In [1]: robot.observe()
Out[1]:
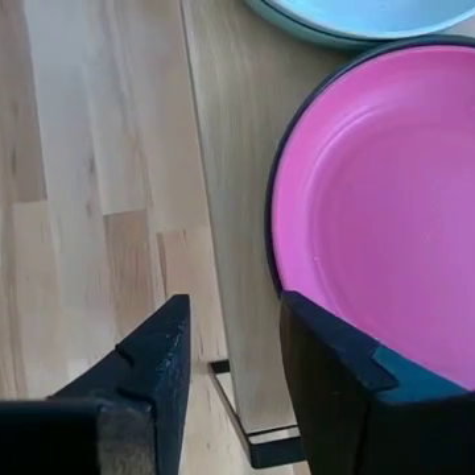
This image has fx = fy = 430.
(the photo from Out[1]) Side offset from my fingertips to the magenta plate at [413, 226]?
4.1 in right

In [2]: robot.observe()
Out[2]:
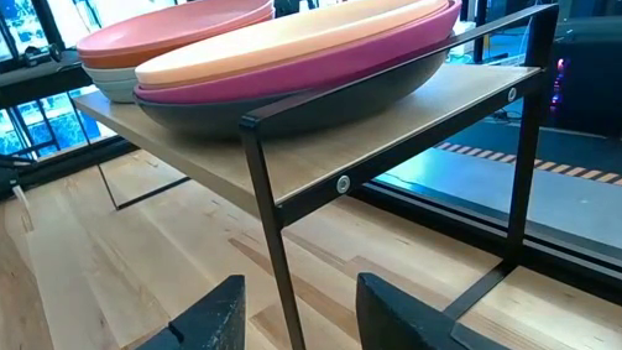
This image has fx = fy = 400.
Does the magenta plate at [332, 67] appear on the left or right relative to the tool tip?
right

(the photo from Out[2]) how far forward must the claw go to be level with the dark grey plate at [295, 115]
2.9 in

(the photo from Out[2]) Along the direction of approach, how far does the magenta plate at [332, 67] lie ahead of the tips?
3.6 in

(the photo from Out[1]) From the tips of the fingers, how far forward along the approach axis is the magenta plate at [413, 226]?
4.6 in

